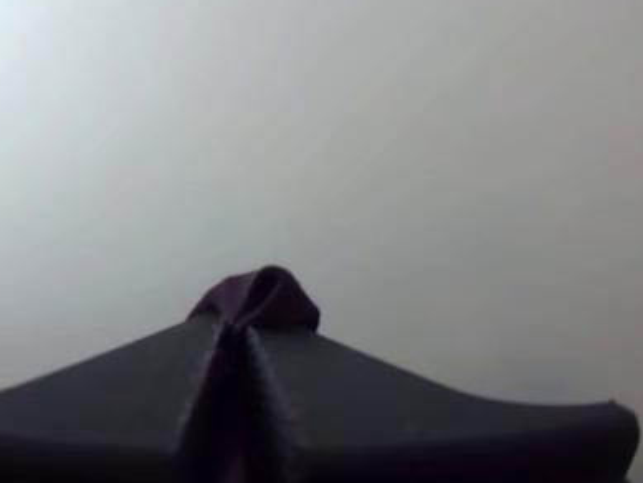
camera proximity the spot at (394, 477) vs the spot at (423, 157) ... the spot at (394, 477)
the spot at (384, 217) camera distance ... 0.799 meters
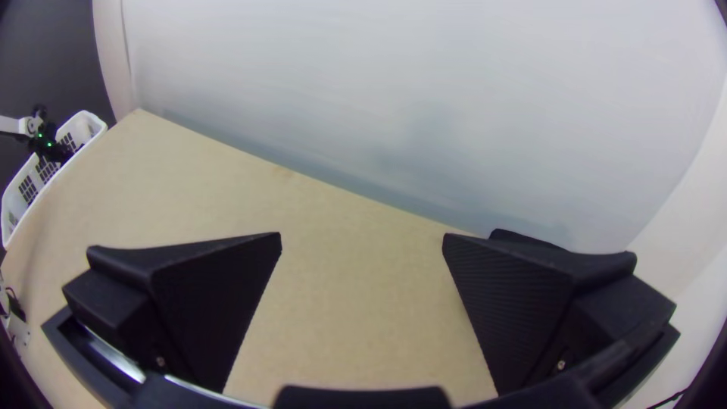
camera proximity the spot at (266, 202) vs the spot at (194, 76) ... the spot at (266, 202)
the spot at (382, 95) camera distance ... 0.462 meters
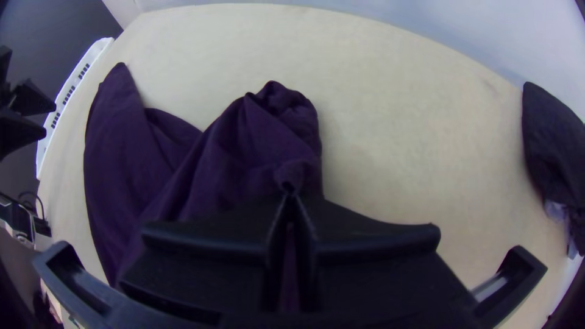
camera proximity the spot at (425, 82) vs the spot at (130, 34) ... the spot at (425, 82)
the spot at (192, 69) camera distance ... 0.257 meters
